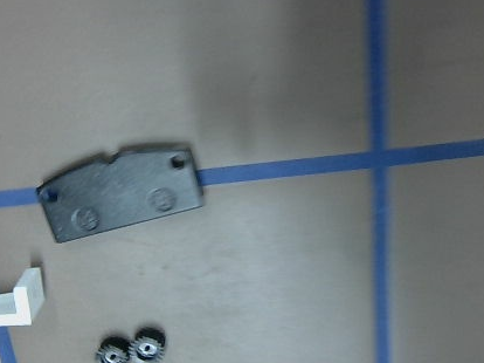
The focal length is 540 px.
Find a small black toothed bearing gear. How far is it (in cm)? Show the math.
Pixel: (149, 344)
Edge pixels: (130, 346), (165, 346)
Size in the image = 165 - 130 = 35 px
Real size ≈ 2.2 cm
Distance = focal length · real size / size in the image = 540 · 2.2 / 35 = 33.9 cm
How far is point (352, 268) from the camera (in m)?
0.34
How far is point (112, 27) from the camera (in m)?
0.29
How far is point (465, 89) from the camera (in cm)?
30.7
